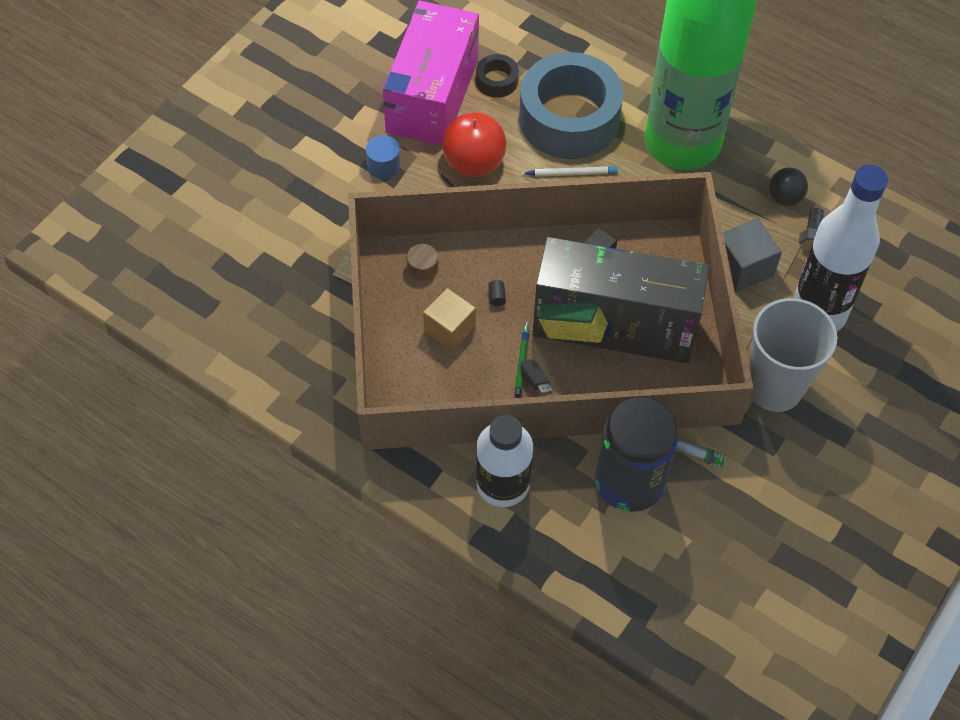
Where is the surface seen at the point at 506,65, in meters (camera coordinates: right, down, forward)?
(0.031, -0.339, 1.704)

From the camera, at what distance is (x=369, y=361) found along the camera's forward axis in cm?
151.6

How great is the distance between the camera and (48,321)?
7.938 ft

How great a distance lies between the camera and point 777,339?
148.5cm

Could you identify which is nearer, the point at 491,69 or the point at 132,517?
the point at 491,69

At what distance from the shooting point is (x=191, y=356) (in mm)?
1522

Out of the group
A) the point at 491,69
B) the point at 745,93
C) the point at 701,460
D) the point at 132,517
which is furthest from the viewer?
the point at 745,93

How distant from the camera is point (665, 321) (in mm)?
1457

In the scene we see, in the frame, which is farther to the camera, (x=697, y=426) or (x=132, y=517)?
(x=132, y=517)

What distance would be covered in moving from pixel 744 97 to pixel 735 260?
3.986 feet

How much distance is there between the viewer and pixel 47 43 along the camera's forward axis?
2.717 meters

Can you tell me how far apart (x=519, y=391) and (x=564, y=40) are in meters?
0.482

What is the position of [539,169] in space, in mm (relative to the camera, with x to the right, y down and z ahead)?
(66, -210, 1634)

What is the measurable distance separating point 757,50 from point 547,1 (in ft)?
1.319

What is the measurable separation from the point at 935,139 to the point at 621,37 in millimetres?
595

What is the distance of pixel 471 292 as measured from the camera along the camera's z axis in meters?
1.559

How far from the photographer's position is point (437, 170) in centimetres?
164.2

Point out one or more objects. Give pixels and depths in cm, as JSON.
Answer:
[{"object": "cylinder", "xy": [383, 157], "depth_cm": 161.4}, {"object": "plug", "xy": [536, 377], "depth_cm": 148.1}]
